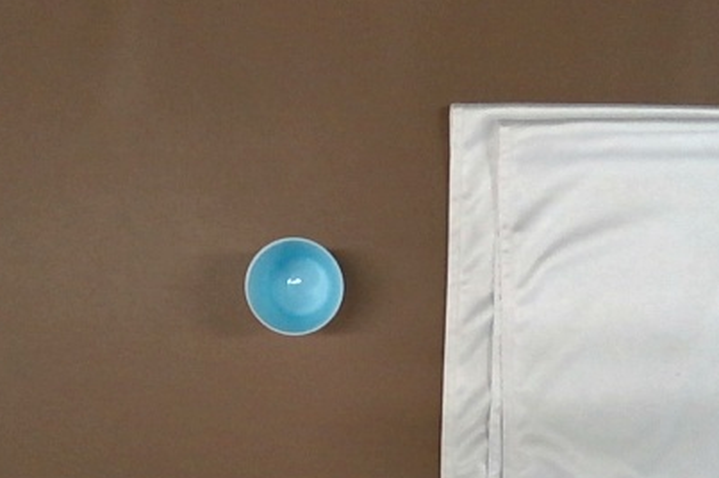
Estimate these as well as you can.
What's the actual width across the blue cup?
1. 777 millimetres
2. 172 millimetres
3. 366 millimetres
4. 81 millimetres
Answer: 4
